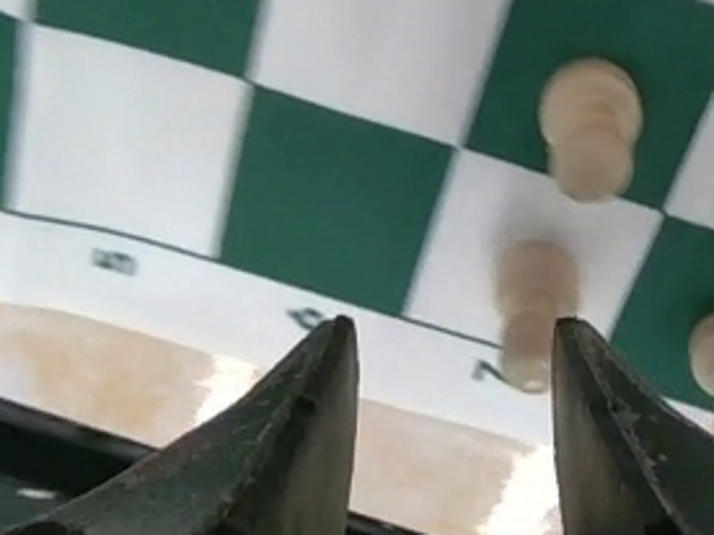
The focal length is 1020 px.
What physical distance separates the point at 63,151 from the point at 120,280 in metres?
0.03

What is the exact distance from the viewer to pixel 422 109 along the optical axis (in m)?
0.17

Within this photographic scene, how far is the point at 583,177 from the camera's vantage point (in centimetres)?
14.2

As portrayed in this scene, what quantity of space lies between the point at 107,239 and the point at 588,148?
0.312 ft

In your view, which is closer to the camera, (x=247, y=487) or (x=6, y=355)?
(x=247, y=487)

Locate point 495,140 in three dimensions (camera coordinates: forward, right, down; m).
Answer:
(0.170, 0.024, -0.022)

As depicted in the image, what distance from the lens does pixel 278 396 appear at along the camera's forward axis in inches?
4.35

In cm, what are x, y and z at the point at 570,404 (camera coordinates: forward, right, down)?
(12.3, 2.6, 1.7)

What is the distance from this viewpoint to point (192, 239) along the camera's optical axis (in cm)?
19.1

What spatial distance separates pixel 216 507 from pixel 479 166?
0.334 ft

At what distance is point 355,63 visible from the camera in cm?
16.7

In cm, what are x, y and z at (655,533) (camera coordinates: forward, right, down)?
(7.5, 2.2, 2.0)

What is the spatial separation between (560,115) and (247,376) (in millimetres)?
88

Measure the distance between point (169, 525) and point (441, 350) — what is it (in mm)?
119

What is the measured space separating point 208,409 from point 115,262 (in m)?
0.04

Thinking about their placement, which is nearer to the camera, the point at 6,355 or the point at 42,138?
the point at 42,138

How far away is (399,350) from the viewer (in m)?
0.20

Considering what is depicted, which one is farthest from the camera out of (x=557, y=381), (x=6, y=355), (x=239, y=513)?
(x=6, y=355)

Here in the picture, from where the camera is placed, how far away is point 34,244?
0.647 ft

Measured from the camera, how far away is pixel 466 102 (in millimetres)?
167

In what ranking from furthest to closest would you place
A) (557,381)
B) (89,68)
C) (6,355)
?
(6,355) → (89,68) → (557,381)

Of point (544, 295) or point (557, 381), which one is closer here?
point (557, 381)

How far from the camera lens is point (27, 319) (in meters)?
0.21
